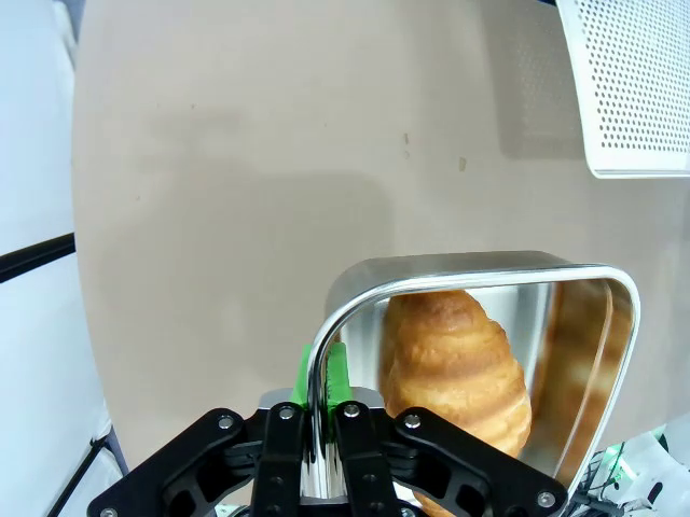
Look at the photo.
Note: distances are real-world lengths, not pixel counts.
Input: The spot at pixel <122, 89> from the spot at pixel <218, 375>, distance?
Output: approximately 11.4 in
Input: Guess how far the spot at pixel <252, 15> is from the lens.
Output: approximately 11.4 in
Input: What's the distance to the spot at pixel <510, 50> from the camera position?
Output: approximately 12.7 in
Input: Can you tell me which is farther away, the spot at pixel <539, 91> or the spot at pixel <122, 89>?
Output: the spot at pixel <539, 91>
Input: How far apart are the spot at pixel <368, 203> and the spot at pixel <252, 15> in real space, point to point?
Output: approximately 7.9 in
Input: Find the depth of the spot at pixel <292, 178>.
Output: approximately 13.0 in
